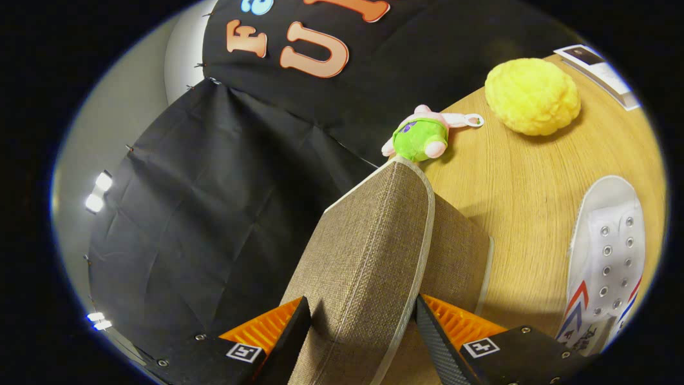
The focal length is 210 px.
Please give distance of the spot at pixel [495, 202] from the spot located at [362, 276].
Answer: approx. 24.8 cm
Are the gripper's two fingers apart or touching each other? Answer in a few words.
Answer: Apart
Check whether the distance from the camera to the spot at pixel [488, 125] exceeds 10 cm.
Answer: yes
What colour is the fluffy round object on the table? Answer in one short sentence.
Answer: The fluffy round object is yellow.
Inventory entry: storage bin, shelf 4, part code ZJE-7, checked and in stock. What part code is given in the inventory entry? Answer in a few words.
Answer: ZJE-7
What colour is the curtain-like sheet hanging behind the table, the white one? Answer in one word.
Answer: Black
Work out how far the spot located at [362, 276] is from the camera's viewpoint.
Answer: approx. 11.3 cm
